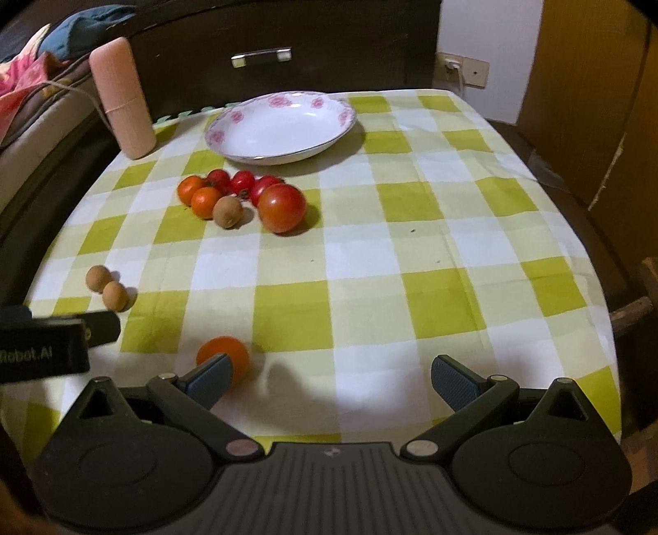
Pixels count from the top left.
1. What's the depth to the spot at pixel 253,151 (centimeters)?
33.2 cm or so.
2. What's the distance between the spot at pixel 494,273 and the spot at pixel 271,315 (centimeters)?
Roughly 18.1 cm.
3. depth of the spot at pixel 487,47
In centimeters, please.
60.1 cm or so.
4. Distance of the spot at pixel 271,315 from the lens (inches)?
Maybe 8.5 in.
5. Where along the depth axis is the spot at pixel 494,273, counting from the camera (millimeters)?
228 mm.
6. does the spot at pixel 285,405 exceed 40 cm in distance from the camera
No.
